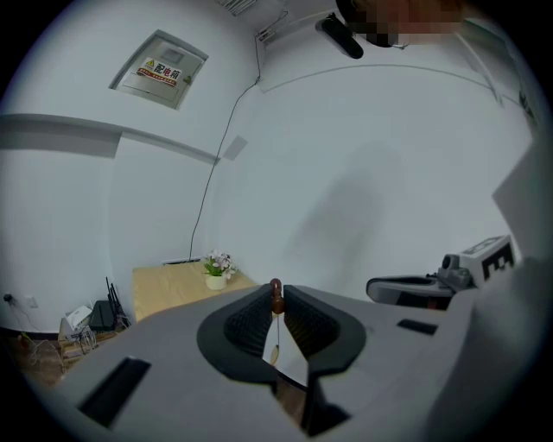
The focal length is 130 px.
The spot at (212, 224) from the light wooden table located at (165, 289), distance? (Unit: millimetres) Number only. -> 550
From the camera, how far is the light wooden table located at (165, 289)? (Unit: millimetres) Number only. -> 430
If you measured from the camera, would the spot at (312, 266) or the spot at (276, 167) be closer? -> spot at (312, 266)
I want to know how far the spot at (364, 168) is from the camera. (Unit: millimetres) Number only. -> 458
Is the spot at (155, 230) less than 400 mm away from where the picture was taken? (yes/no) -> No.
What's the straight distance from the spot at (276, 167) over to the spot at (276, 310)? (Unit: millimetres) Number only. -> 701
